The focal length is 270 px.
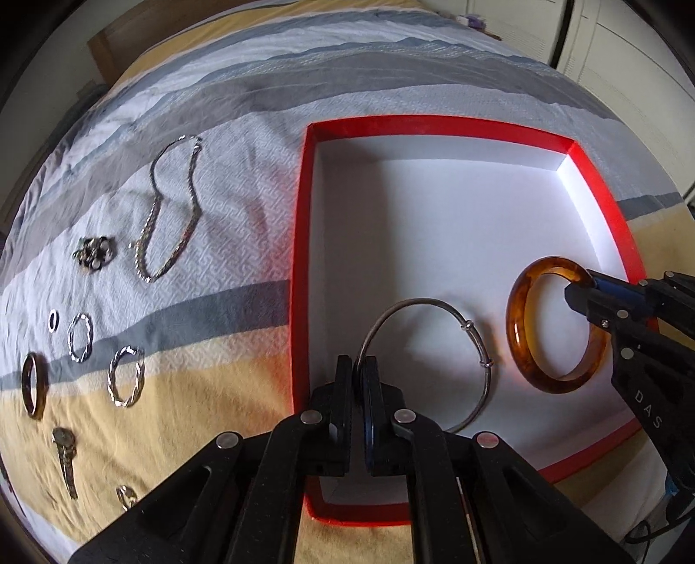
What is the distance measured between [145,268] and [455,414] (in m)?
0.20

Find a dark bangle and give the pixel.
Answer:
(34, 384)

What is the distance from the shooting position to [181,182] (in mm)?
170

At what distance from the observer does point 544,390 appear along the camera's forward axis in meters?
0.10

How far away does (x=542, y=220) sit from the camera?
14.6cm

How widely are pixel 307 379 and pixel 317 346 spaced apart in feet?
0.07

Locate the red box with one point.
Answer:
(608, 204)

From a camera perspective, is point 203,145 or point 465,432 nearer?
point 465,432

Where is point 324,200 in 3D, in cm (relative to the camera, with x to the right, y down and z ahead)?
(-1.8, -5.8, 15.5)

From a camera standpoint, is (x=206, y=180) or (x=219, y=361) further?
(x=206, y=180)

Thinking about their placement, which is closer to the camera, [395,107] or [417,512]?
[417,512]

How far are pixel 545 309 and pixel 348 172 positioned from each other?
0.15 metres

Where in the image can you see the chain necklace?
(174, 208)

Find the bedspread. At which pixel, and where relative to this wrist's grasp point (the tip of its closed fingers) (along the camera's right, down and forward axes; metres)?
(243,130), offset (-0.095, -0.178, 0.057)

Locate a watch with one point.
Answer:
(65, 456)

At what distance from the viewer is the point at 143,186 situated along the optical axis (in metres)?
0.18

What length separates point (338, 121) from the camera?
13.0 cm

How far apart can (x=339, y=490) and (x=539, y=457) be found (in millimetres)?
103

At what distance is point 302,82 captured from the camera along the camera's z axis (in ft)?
0.74

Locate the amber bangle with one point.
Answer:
[521, 347]

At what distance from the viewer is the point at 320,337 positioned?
0.394 ft

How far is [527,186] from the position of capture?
157 millimetres

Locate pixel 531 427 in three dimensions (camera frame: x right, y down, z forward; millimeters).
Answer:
(91, 67, 102)
